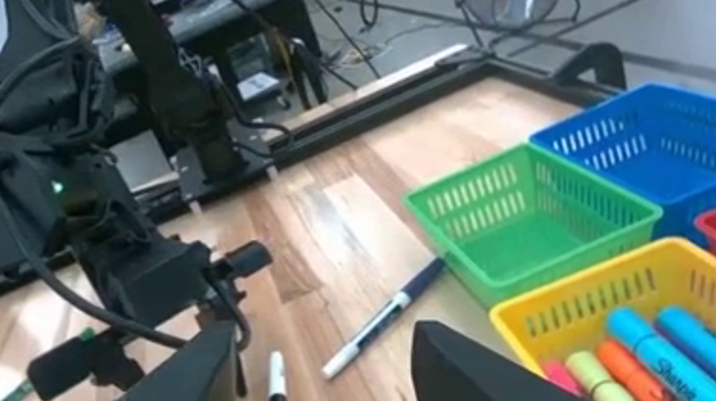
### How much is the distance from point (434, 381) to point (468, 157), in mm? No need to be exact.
570 mm

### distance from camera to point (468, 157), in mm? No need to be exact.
652 mm

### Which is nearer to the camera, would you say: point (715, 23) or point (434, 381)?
Point (434, 381)

